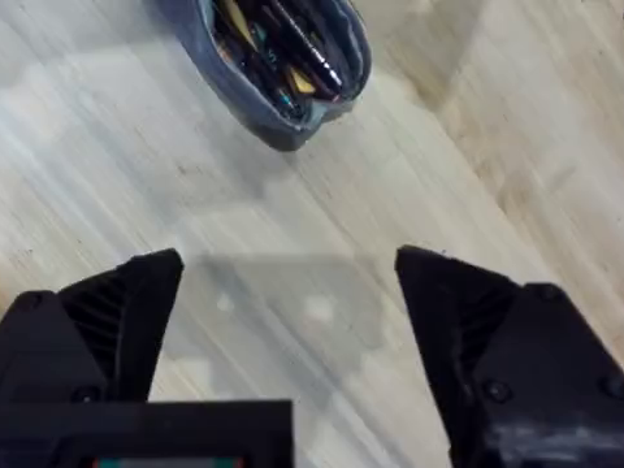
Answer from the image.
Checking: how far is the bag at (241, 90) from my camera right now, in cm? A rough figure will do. Somewhere near 37 cm.
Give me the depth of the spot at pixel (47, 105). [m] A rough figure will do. 0.37 m.
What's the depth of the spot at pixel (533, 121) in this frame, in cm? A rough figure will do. Roughly 46 cm from the viewpoint.
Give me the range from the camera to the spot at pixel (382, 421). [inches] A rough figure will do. Maybe 17 in.
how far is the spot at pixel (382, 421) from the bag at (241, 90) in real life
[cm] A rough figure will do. Just about 32 cm.
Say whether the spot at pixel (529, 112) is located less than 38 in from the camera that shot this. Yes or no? Yes.
